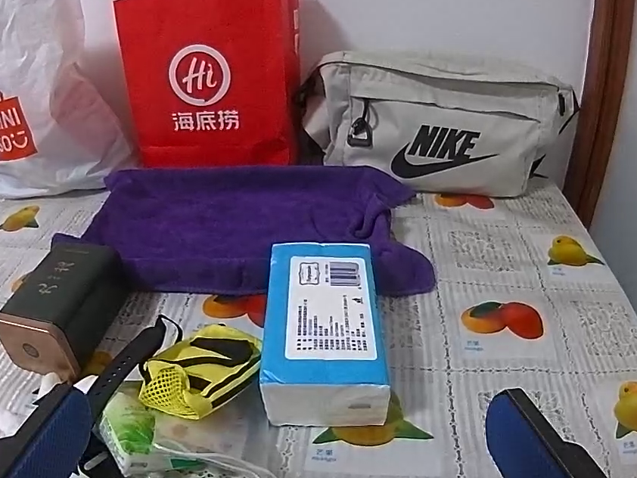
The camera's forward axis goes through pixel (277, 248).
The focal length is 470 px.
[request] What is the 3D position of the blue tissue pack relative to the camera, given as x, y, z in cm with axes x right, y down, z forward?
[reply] 2.3, 8.0, 30.7
